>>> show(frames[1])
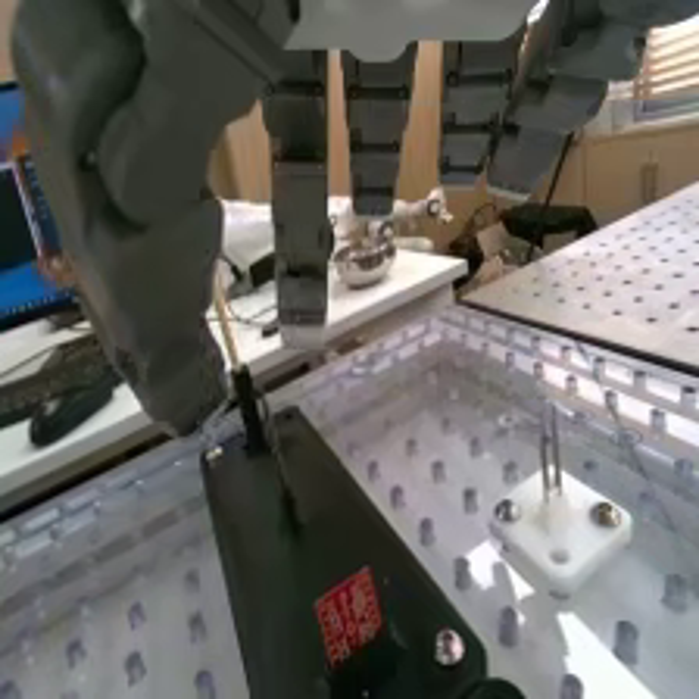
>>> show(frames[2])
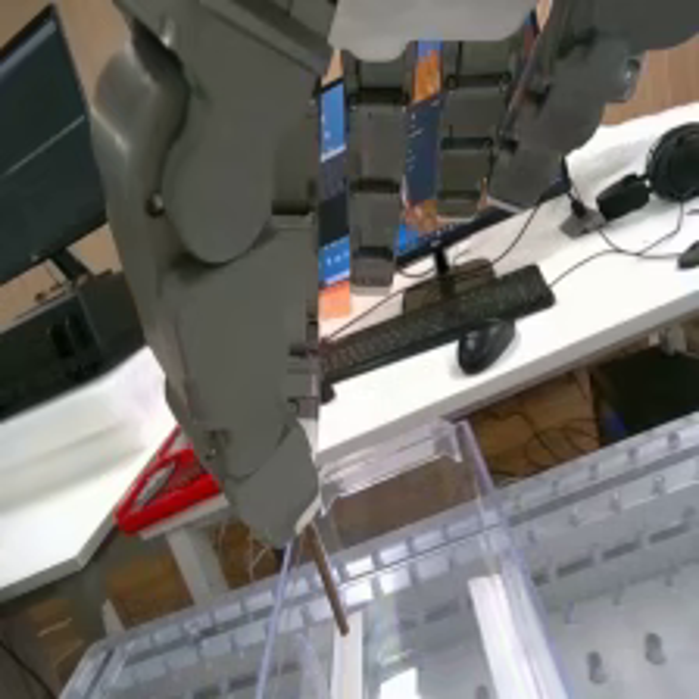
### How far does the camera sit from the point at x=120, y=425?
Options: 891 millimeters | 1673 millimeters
891 millimeters

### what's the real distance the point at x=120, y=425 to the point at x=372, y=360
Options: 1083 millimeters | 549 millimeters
549 millimeters

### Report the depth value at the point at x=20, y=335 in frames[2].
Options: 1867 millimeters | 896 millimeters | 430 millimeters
896 millimeters

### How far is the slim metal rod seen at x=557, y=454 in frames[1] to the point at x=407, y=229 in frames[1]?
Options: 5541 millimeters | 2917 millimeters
2917 millimeters

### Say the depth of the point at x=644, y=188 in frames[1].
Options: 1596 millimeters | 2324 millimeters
2324 millimeters

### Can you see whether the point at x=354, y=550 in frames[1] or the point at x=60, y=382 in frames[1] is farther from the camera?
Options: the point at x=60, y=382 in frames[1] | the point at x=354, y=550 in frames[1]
the point at x=60, y=382 in frames[1]

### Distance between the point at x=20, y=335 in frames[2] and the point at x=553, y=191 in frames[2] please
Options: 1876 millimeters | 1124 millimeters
1124 millimeters

